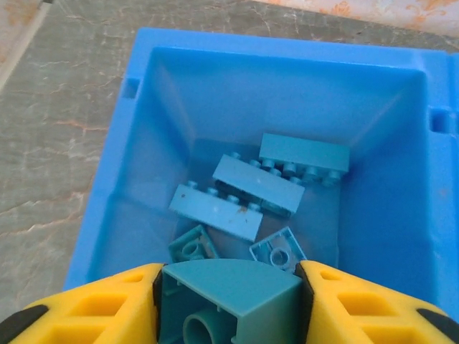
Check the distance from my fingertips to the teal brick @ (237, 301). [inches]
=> 1.1 inches
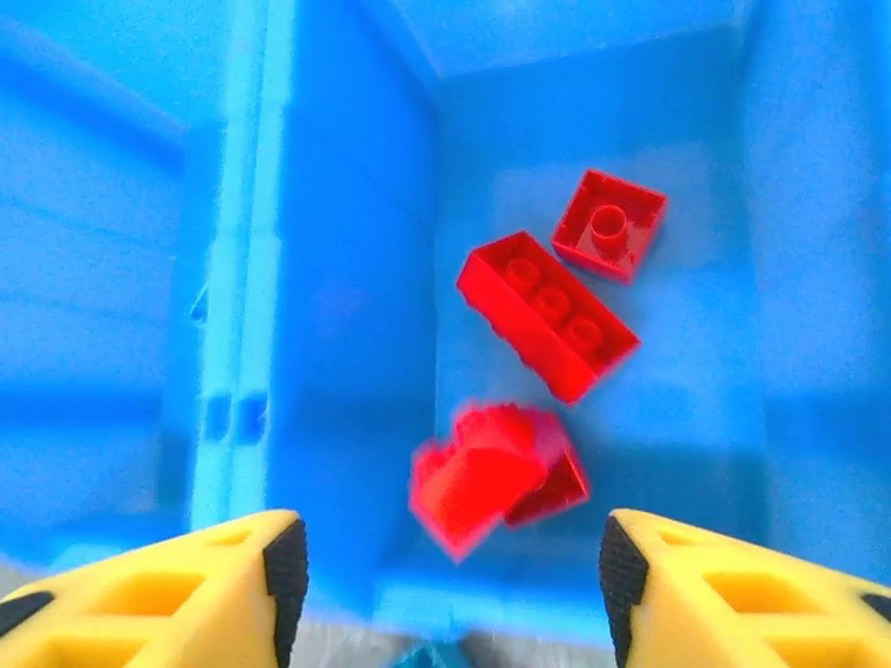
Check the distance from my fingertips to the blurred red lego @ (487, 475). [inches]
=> 1.6 inches
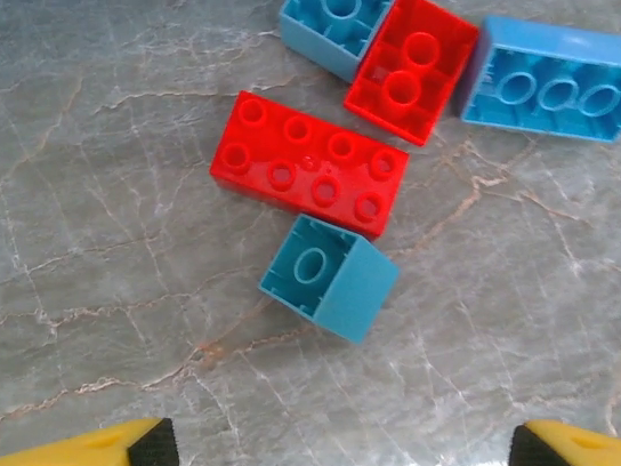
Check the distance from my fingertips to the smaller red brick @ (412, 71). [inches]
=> 5.0 inches
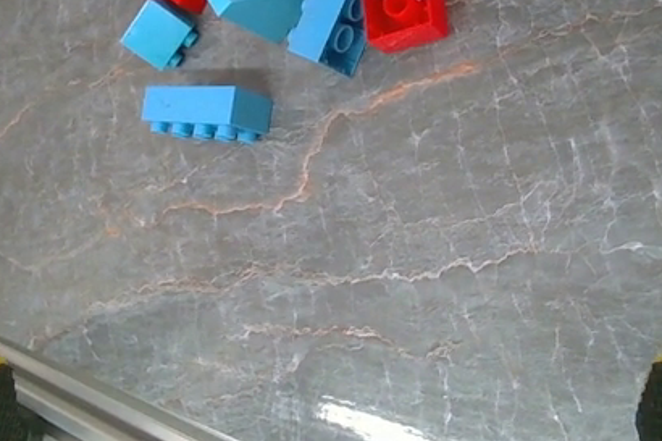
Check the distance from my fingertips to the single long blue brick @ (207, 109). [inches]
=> 9.3 inches
